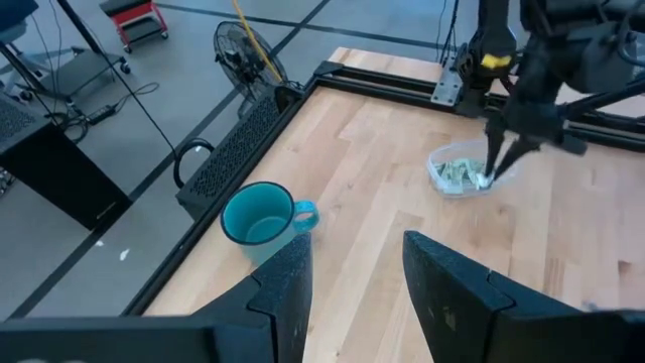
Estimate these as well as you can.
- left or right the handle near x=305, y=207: Left
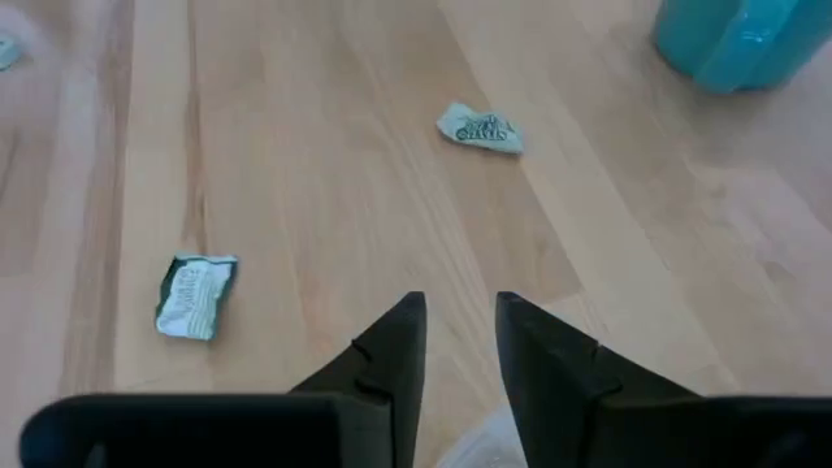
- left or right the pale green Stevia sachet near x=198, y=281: Left
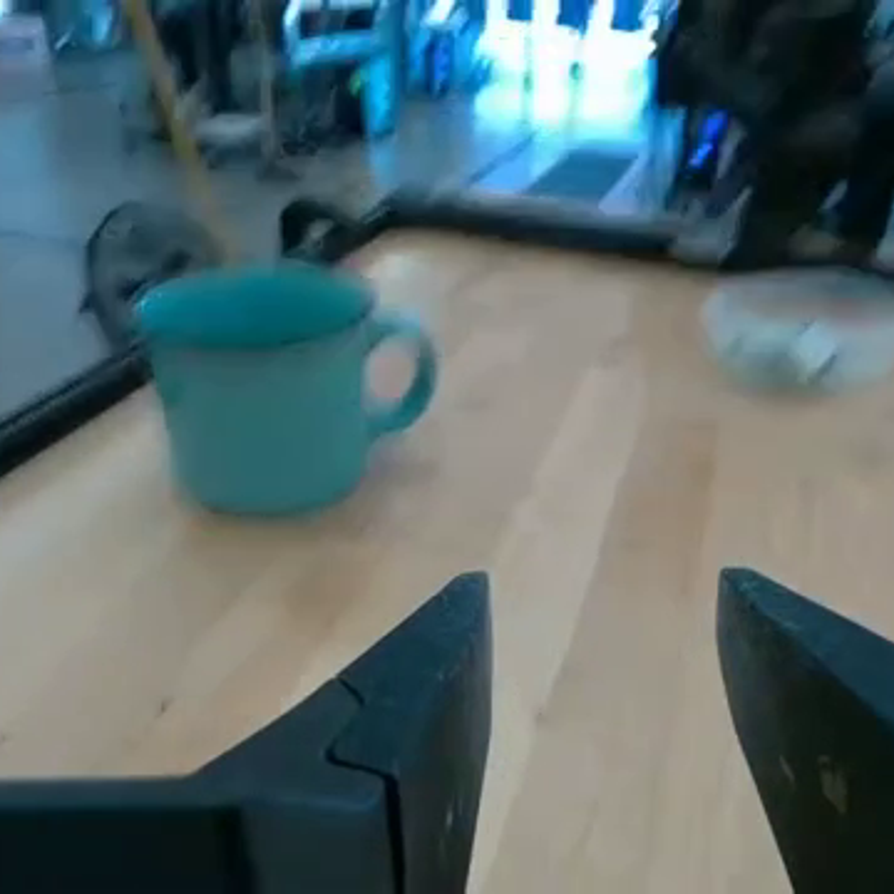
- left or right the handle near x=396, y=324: Left
